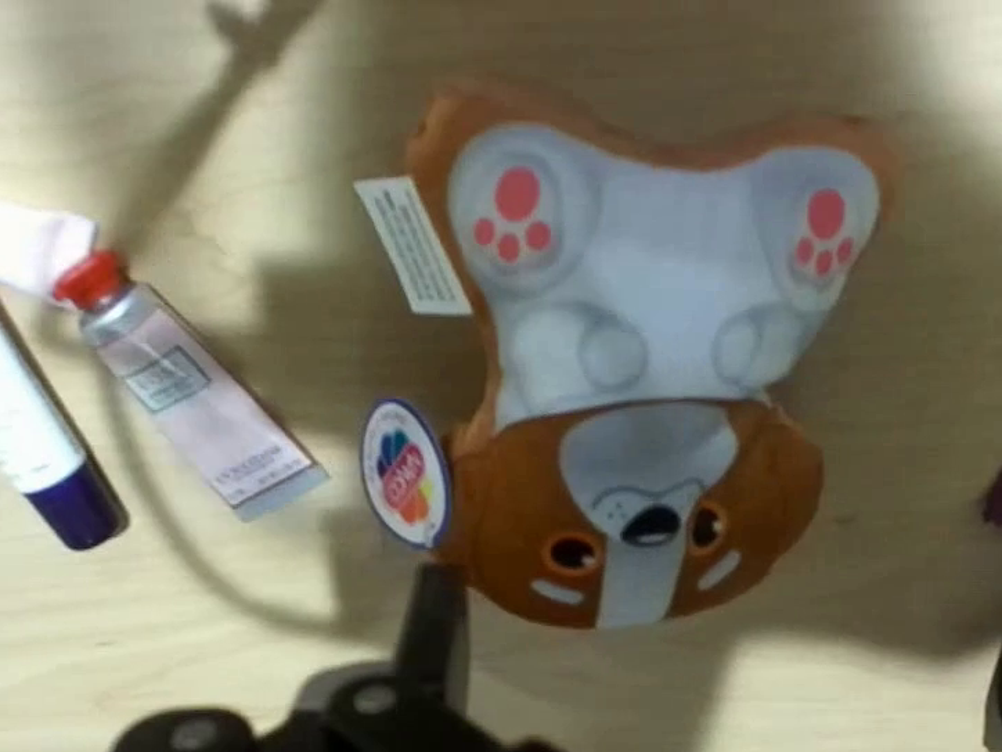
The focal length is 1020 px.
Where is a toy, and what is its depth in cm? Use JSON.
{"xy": [633, 292], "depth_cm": 19.0}
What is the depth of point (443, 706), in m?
0.12
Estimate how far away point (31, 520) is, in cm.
29.1
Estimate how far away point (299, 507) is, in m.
0.29
